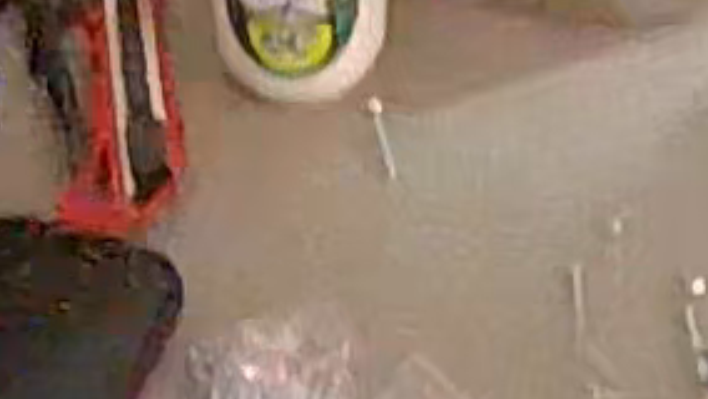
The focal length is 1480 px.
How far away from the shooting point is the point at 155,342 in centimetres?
49.8

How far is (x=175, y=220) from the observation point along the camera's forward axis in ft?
1.738

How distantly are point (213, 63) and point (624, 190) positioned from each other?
0.544 feet

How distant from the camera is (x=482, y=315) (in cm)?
50.5

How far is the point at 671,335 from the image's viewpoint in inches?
19.77

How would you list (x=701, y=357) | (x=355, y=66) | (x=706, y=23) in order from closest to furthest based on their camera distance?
(x=701, y=357) → (x=355, y=66) → (x=706, y=23)

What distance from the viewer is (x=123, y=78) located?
569 millimetres

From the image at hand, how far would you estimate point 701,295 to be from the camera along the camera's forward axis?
51.1 centimetres

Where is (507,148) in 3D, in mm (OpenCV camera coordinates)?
(58, -19, 571)

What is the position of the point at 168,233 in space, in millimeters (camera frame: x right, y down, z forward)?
(-67, 12, 526)

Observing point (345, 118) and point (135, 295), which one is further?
point (345, 118)

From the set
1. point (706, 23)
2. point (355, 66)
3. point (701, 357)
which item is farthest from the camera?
point (706, 23)

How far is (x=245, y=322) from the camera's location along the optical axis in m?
0.497

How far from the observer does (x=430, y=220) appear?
0.533 m

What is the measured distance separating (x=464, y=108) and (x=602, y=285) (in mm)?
104

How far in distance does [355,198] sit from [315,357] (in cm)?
7.6

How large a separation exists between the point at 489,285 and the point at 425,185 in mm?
52

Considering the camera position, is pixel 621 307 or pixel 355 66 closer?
pixel 621 307

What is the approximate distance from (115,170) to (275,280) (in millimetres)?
77

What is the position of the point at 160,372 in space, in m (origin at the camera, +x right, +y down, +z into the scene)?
(-0.065, 0.058, 0.490)

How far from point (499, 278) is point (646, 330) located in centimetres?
5.3

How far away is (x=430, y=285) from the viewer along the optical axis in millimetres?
510
